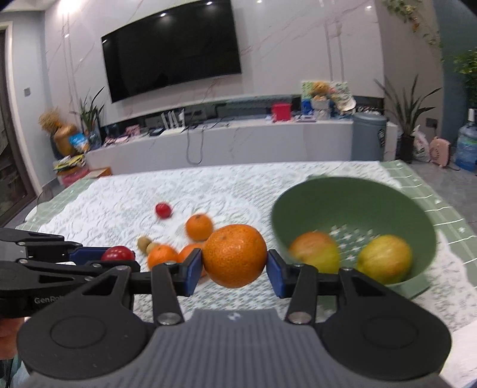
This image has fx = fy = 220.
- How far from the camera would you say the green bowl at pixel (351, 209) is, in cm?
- 30.0 centimeters
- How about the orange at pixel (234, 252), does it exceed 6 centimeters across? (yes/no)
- no
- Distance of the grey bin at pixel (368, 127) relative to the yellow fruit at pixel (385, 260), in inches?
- 51.4 inches
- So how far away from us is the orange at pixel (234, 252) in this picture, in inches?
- 5.1 inches
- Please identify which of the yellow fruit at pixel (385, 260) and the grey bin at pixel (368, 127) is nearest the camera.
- the yellow fruit
